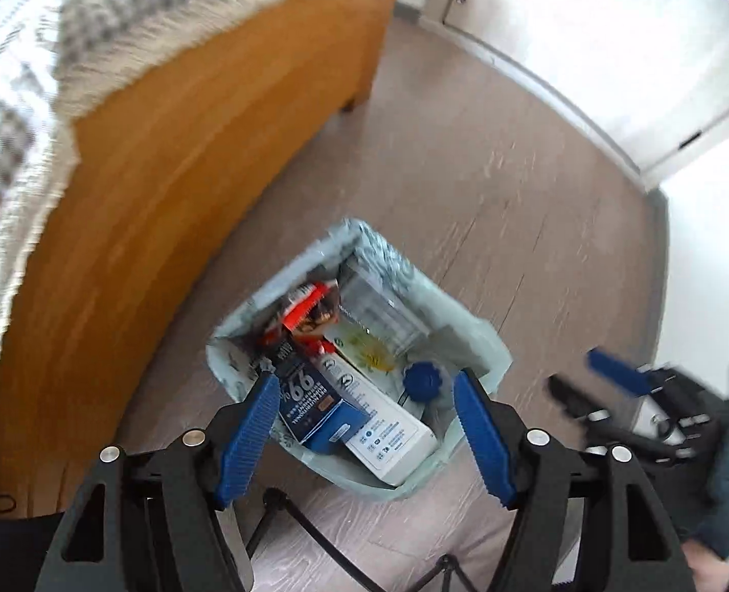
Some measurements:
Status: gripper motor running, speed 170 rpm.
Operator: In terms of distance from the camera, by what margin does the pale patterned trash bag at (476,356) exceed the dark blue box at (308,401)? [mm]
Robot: 43 millimeters.
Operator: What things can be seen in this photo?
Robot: A lined bin holding boxes, wrappers and a clear plastic container, beside a wooden piece of furniture with a checked cover, with gripper fingers in front.
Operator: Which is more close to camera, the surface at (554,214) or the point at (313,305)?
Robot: The point at (313,305).
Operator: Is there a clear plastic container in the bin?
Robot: Yes, there is a clear plastic container in the bin.
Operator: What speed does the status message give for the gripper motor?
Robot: The status message gives a gripper motor speed of 170 rpm.
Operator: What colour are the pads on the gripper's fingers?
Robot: Blue
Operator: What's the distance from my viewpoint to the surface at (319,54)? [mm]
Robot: 317 millimeters.
